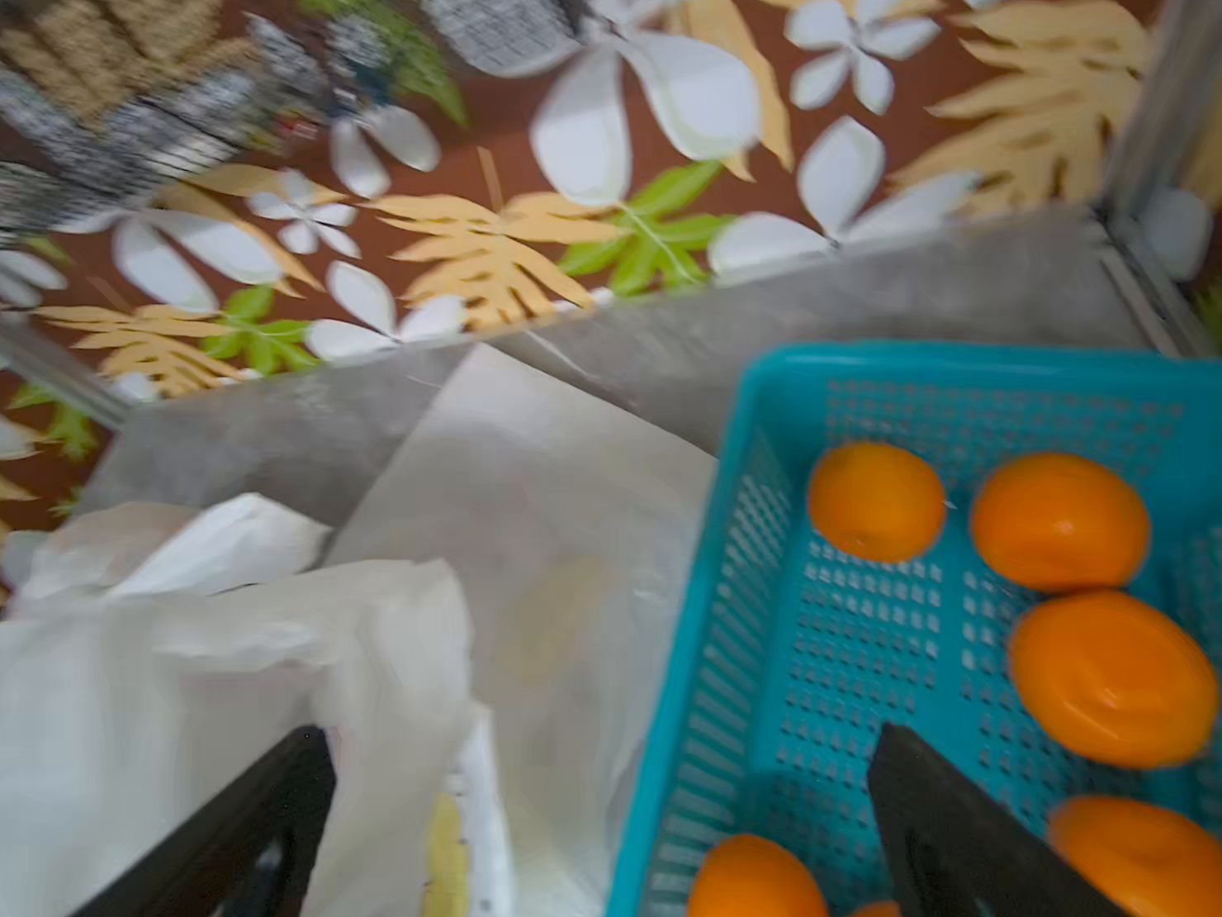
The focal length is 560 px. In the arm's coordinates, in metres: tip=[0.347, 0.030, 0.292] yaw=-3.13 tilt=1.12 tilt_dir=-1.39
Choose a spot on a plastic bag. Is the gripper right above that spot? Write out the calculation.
Plastic bag: pixel (532, 485)
Going straight down, the gripper lands at: (754, 835)
Error right in the image ~ -0.148 m
Error up in the image ~ 0.230 m
Image right, in the arm's axes = (cos(yaw), sin(yaw)) = (cos(-3.13), sin(-3.13)) = (-1.000, -0.012)
Image up, in the arm's axes = (-sin(yaw), cos(yaw)) = (0.012, -1.000)
Move = error right * image right + error up * image up = -0.148 * (-1.000, -0.012) + 0.230 * (0.012, -1.000) = (0.151, -0.228) m
New position = tip + move = (0.347, 0.030) + (0.151, -0.228) = (0.498, -0.198) m
Length of the move = sqrt(0.151**2 + (-0.228)**2) = 0.273 m
Lined up (within 0.02 m)? 0.273 >= 0.02, so no
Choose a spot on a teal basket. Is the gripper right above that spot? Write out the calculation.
Teal basket: pixel (824, 643)
Going straight down, the gripper lands at: (754, 835)
Error right in the image ~ 0.053 m
Error up in the image ~ 0.096 m
Image right, in the arm's axes = (cos(yaw), sin(yaw)) = (cos(-3.13), sin(-3.13)) = (-1.000, -0.012)
Image up, in the arm's axes = (-sin(yaw), cos(yaw)) = (0.012, -1.000)
Move = error right * image right + error up * image up = 0.053 * (-1.000, -0.012) + 0.096 * (0.012, -1.000) = (-0.052, -0.097) m
New position = tip + move = (0.347, 0.030) + (-0.052, -0.097) = (0.295, -0.067) m
Length of the move = sqrt((-0.052)**2 + (-0.097)**2) = 0.110 m
Lined up (within 0.02 m)? 0.110 >= 0.02, so no
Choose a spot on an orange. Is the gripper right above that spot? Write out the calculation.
Orange: pixel (1060, 522)
Going straight down, the gripper lands at: (754, 835)
Error right in the image ~ 0.175 m
Error up in the image ~ 0.123 m
Image right, in the arm's axes = (cos(yaw), sin(yaw)) = (cos(-3.13), sin(-3.13)) = (-1.000, -0.012)
Image up, in the arm's axes = (-sin(yaw), cos(yaw)) = (0.012, -1.000)
Move = error right * image right + error up * image up = 0.175 * (-1.000, -0.012) + 0.123 * (0.012, -1.000) = (-0.174, -0.125) m
New position = tip + move = (0.347, 0.030) + (-0.174, -0.125) = (0.173, -0.095) m
Length of the move = sqrt((-0.174)**2 + (-0.125)**2) = 0.214 m
Lined up (within 0.02 m)? 0.214 >= 0.02, so no
